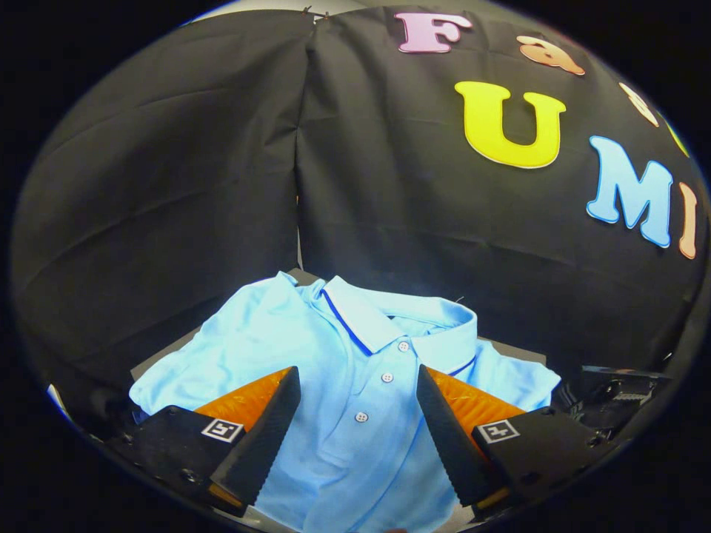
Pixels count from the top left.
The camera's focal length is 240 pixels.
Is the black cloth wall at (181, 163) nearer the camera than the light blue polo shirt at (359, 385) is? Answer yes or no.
no
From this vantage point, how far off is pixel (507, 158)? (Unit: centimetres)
About 50.6 centimetres.
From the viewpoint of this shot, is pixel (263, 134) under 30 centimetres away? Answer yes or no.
no
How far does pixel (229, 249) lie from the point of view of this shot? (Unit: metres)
The camera is 0.606 metres from pixel (229, 249).
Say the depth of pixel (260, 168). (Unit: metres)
Around 0.578 metres.
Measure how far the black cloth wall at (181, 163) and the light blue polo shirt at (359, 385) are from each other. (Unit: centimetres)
I'd say 64.2 centimetres.
